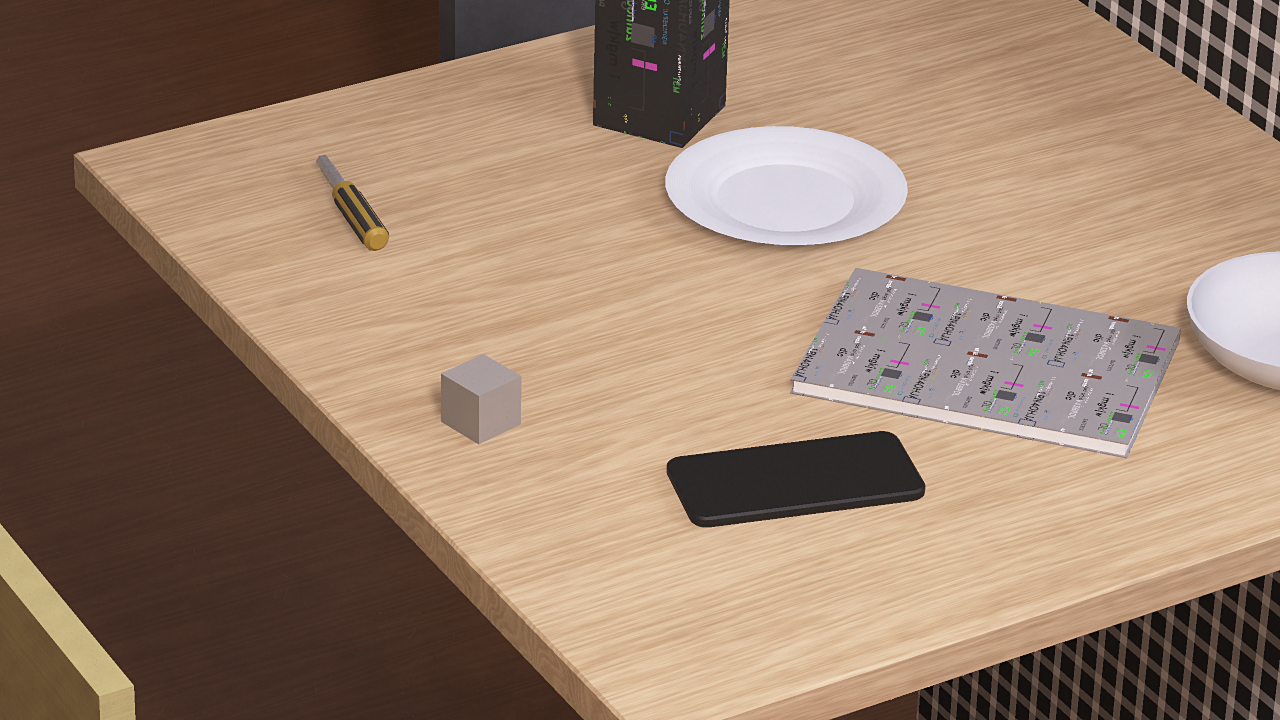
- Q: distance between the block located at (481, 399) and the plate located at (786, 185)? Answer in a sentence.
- The real-world distance between the block located at (481, 399) and the plate located at (786, 185) is approximately 0.39 meters.
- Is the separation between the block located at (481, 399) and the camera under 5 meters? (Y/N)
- Y
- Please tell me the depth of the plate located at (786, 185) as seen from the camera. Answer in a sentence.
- In camera coordinates, the plate located at (786, 185) has a depth of 3.18 meters.
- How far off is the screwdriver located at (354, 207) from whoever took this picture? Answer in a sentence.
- The screwdriver located at (354, 207) is at a depth of 3.12 meters.
